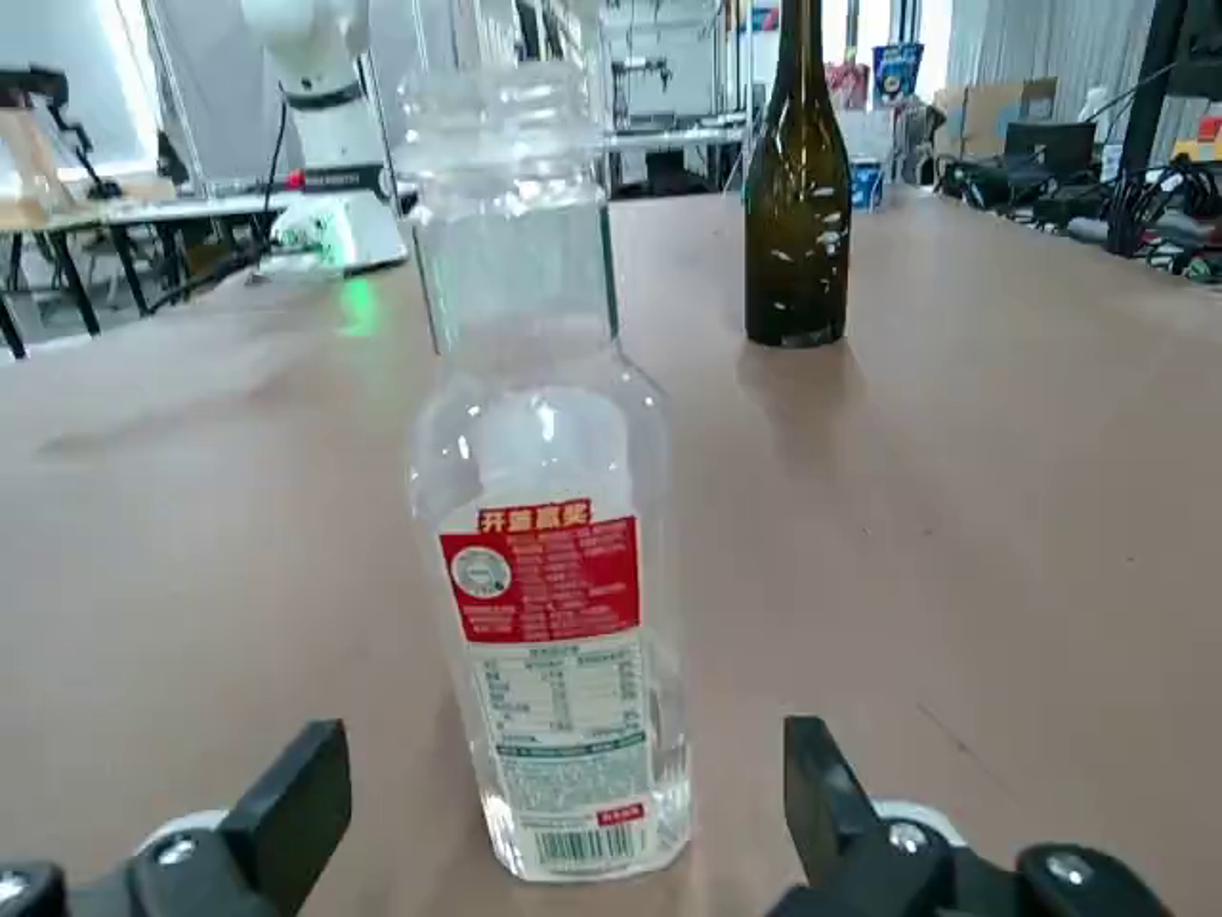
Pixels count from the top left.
Question: Need to know the nearer one: the dark bottle or the drink at pixel x=541, y=447.
Answer: the drink

Question: How wide do my fingers need to spread to hold the drink at pixel x=541, y=447?
Answer: about 0.054 m

Question: What distance is there between the drink at pixel x=541, y=447 and the dark bottle at pixel x=799, y=211?
Answer: about 0.499 m

